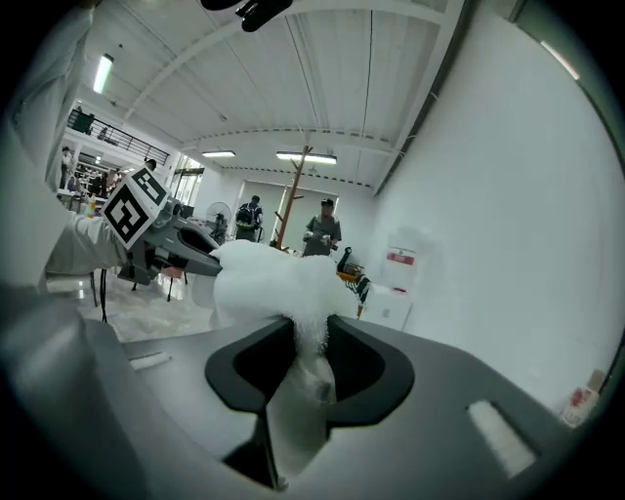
Depth estimate for the spot at (x=437, y=337), please.
[A] 0.5 metres [B] 0.3 metres
Answer:
A
Estimate how far from the lens the spot at (x=191, y=184) is.
[A] 4.0 metres [B] 2.2 metres [C] 1.2 metres [D] 0.7 metres
Answer:
A
Between the spot at (x=437, y=337) and the spot at (x=191, y=184), what's the distance?
[A] 4.4 metres [B] 3.0 metres [C] 6.4 metres [D] 2.0 metres
Answer:
C
Give me the direct distance from the spot at (x=359, y=159) to the spot at (x=294, y=237).
[A] 0.6 metres [B] 2.7 metres [C] 1.2 metres
Answer:
B
In this photo, does the spot at (x=294, y=237) lie less than 8 metres from the point the shot was taken from?
[A] Yes [B] No
Answer:
A
Which is further off, the spot at (x=359, y=159) or the spot at (x=338, y=253)?
[A] the spot at (x=359, y=159) [B] the spot at (x=338, y=253)
Answer:
B
